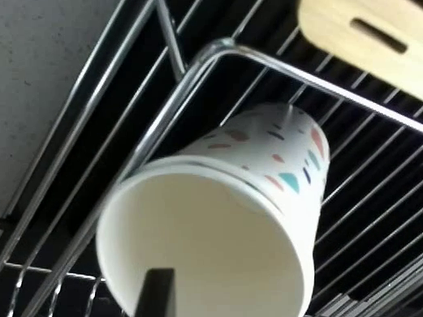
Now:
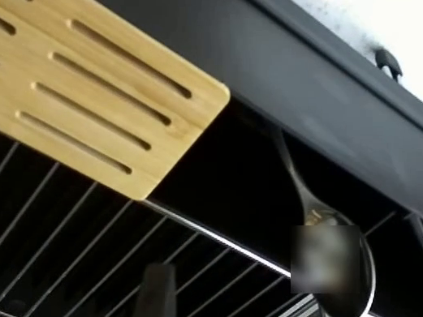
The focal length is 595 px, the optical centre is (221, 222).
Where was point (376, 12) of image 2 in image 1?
out of view
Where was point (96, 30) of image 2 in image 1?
out of view
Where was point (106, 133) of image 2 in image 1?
out of view
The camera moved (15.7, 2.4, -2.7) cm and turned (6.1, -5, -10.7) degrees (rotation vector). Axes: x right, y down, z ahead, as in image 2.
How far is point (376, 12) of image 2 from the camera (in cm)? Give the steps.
Same point in image 1: out of view, so can't triangulate
Depth ~ 38.2 cm
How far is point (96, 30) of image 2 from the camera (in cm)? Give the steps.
Same point in image 1: out of view, so can't triangulate
Depth ~ 18.8 cm
